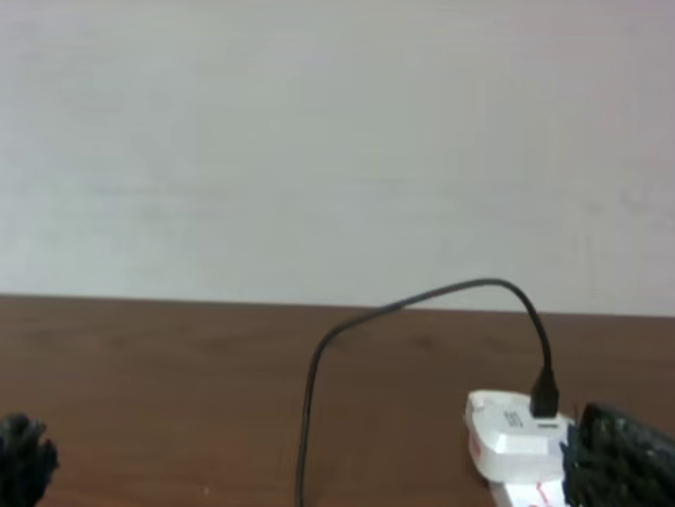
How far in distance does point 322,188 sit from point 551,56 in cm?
26.9

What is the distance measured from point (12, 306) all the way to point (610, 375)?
0.666m

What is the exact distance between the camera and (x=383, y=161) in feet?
1.936

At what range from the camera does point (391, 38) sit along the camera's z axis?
55.4 cm

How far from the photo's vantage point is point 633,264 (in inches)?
24.84

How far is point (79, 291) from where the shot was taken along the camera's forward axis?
2.129 ft

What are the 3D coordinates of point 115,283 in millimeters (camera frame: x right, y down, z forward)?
(-279, 38, 644)

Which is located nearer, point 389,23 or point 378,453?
point 378,453

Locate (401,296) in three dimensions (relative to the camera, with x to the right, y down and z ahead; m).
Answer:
(0.075, 0.052, 0.644)

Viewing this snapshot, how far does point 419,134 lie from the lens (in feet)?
1.910

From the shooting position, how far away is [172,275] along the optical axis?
2.095ft

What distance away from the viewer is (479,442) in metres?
0.356

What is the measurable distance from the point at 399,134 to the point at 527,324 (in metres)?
0.249

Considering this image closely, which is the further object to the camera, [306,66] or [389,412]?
[306,66]

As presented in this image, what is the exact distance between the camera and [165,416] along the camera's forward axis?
435mm

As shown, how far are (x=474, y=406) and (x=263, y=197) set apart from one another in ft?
1.070

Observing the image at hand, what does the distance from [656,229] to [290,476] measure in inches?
19.41

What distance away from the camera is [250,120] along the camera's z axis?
578 mm

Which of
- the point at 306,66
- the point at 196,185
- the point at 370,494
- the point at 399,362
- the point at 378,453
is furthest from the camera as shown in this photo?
the point at 196,185

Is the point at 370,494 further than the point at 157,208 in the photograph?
No

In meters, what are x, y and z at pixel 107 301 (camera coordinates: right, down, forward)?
(-0.286, 0.060, 0.636)

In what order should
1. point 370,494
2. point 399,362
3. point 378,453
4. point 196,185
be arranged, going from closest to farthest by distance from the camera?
point 370,494, point 378,453, point 399,362, point 196,185

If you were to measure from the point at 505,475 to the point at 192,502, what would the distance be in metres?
0.209
